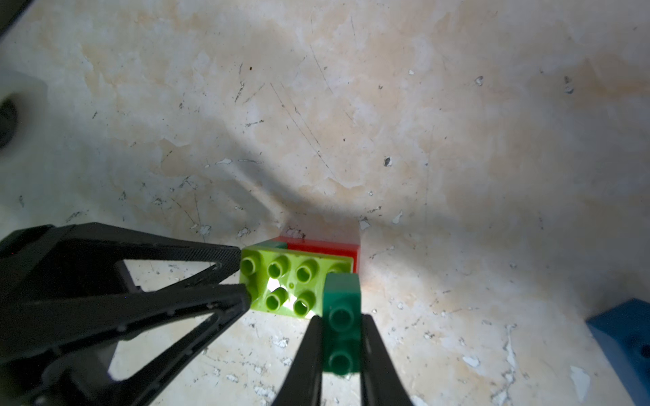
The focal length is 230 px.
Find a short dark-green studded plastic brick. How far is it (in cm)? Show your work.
Pixel: (340, 299)
Edge pixels: (324, 324), (361, 324)
Size in pixels = 361 - 324 = 37 px
Actual size ~ 1.3 cm
Distance = focal length * actual size / size in pixels = 230 * 1.3 / 37 = 8.1 cm
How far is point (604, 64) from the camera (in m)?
0.14
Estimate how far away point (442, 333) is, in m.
0.15
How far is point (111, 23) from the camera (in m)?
0.21
